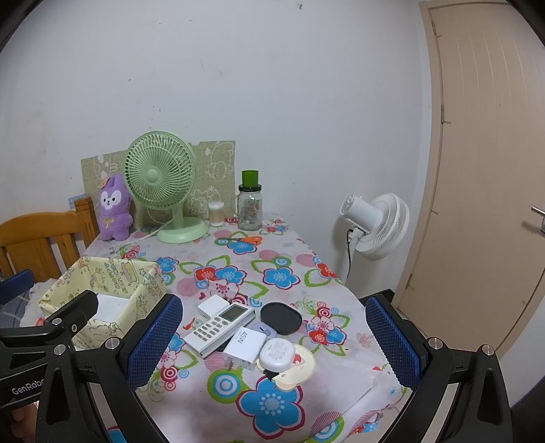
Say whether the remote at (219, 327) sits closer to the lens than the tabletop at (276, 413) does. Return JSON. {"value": false}
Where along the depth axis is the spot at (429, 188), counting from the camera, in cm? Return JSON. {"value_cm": 98.9}
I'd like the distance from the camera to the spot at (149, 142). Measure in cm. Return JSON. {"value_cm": 46.2}
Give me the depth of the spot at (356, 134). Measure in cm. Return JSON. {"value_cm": 83.8}
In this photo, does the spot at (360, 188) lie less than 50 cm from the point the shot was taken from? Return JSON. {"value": false}
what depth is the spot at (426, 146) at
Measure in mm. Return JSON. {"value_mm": 970}
